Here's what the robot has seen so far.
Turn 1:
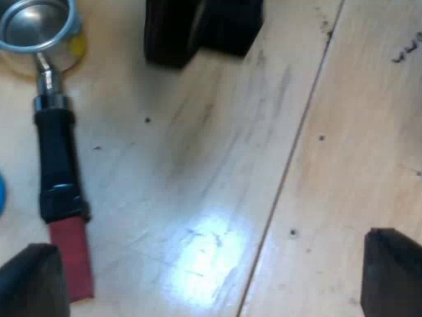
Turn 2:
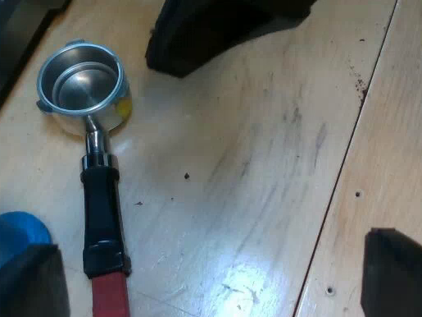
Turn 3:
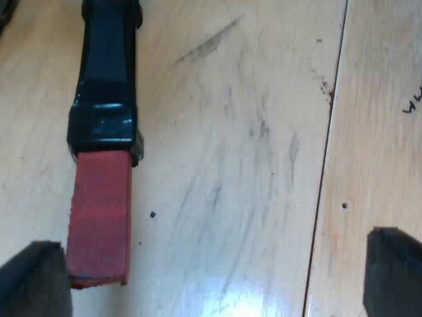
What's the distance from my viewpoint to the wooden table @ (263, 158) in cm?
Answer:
32.9
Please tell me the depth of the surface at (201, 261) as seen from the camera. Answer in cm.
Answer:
29.9
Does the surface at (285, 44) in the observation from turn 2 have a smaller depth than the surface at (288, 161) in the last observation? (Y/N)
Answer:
N.
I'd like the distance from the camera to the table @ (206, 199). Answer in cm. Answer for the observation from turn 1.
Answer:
32.7
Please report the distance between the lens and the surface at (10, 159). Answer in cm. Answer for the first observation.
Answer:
32.5
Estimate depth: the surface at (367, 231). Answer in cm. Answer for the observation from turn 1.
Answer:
32.9
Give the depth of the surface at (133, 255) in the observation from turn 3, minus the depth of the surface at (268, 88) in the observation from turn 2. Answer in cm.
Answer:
-8.2
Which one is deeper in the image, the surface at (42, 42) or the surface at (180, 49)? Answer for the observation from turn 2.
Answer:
surface at (42, 42)
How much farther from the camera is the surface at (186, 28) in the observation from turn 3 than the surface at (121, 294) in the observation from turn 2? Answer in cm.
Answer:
7.4
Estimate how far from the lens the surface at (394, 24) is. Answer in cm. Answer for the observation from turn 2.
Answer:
40.5
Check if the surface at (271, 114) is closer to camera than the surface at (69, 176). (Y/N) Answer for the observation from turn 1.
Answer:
N.
